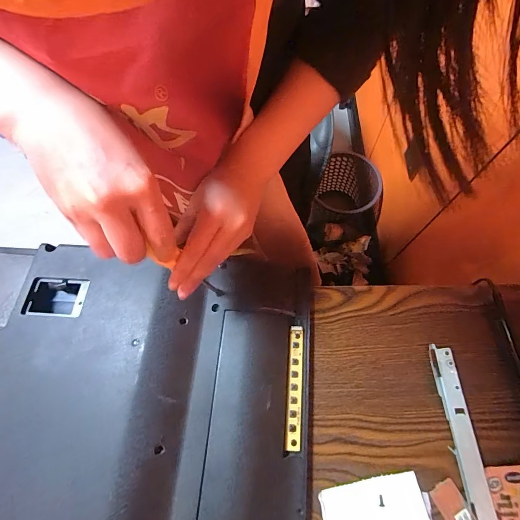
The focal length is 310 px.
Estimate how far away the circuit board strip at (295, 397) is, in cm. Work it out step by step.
Edges: (298, 326), (292, 453)
True size ~ 14.1 cm
Size in the image = sqrt((298 - 292)**2 + (453 - 326)**2) = 127 px
Distance = focal length * true size / size in the image = 310 * 14.1 / 127 = 34.4 cm
